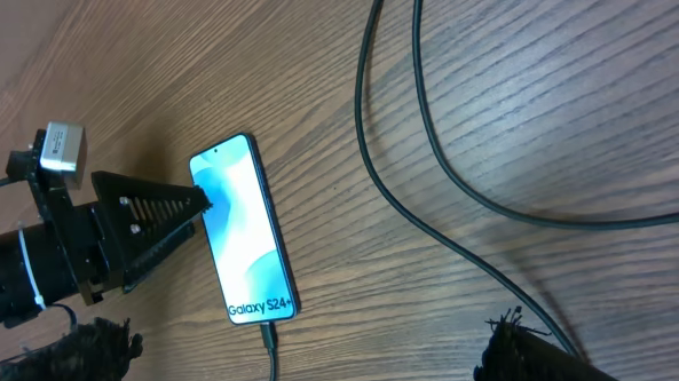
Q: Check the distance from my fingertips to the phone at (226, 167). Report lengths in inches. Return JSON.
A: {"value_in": 9.6}
